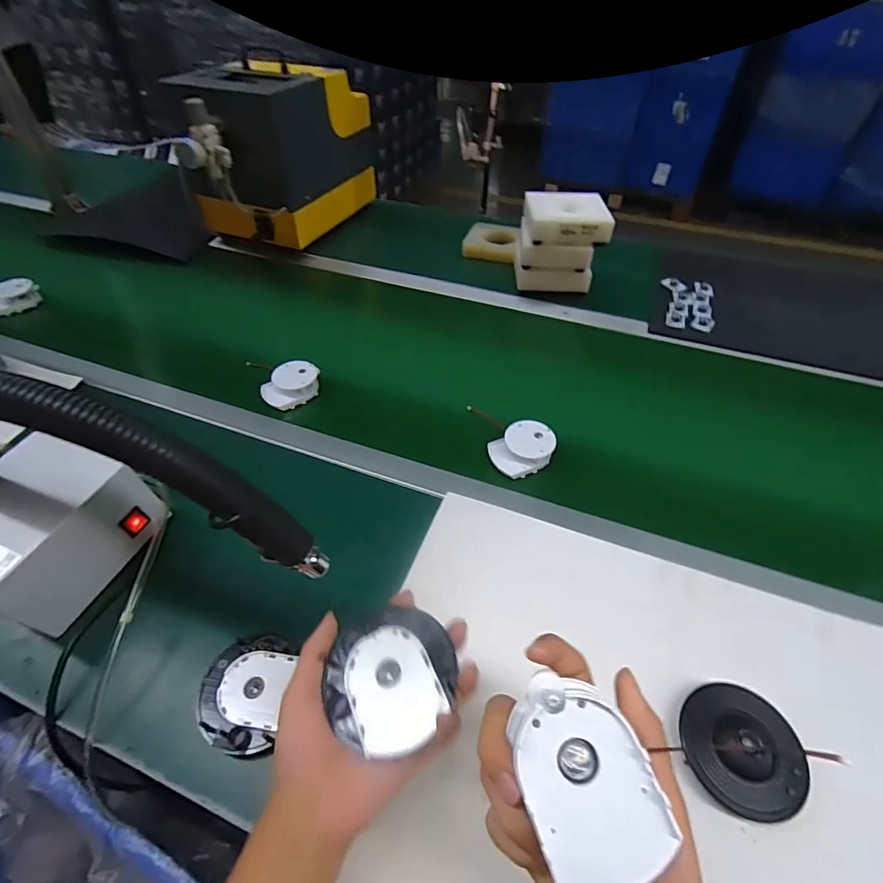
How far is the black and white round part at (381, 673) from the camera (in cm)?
33.2
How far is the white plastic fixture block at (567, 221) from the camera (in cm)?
85.5
